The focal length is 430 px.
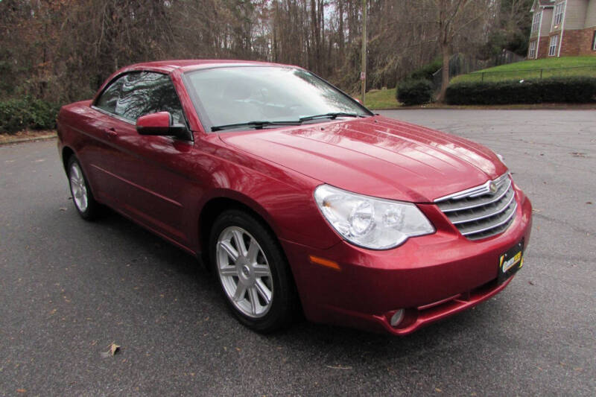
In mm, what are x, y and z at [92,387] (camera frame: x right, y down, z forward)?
(-1041, 956, 2160)

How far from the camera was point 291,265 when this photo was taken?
86.5 inches

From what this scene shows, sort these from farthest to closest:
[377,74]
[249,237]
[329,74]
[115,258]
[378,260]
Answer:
[329,74], [377,74], [115,258], [249,237], [378,260]

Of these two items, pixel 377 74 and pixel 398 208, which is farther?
pixel 377 74

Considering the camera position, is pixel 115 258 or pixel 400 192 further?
pixel 115 258

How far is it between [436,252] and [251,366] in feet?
3.75

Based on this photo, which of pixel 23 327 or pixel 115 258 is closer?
pixel 23 327

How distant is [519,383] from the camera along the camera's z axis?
82.8 inches

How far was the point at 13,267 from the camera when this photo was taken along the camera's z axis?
3.59 meters

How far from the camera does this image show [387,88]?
34.7 meters

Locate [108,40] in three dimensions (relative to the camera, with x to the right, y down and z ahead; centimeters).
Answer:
(-709, -591, 1598)

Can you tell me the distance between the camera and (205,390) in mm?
2121

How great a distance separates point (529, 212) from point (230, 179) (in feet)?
6.14

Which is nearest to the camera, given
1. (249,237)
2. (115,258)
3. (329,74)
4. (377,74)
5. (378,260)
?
(378,260)

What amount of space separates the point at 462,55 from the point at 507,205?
111 feet

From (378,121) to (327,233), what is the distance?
5.62 ft

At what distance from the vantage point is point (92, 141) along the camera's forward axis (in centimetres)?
405

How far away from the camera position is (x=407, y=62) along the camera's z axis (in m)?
31.6

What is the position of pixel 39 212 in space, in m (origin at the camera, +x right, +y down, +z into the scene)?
(-3.09, 0.17, 5.11)

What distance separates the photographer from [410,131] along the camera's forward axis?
3119 millimetres

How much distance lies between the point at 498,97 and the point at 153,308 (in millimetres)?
23328

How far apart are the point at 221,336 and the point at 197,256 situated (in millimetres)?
591

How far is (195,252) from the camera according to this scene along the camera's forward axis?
2.90m
